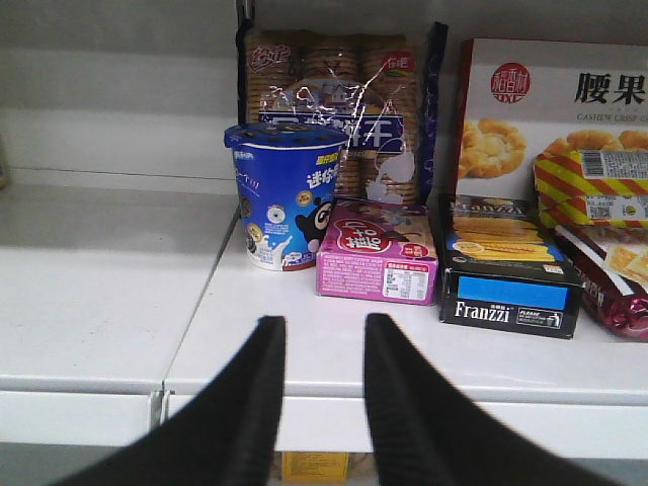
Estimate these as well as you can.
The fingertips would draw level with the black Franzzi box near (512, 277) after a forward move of 7.1 in.
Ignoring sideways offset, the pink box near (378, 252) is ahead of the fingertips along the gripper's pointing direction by 9.0 in.
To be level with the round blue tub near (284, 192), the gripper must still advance 10.1 in.
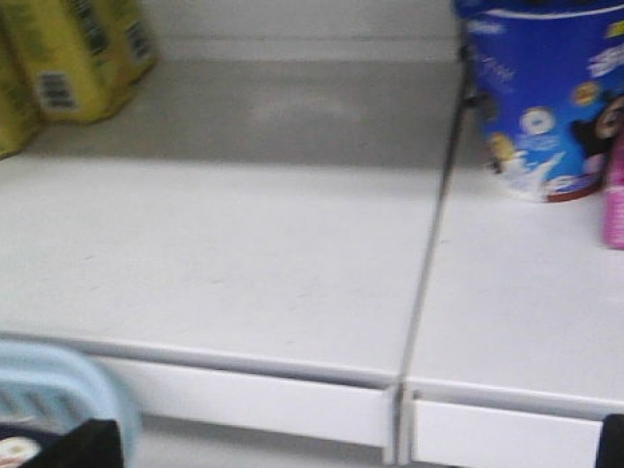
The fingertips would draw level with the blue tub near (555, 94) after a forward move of 8.9 in.
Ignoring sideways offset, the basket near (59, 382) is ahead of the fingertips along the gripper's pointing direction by 6.6 in.
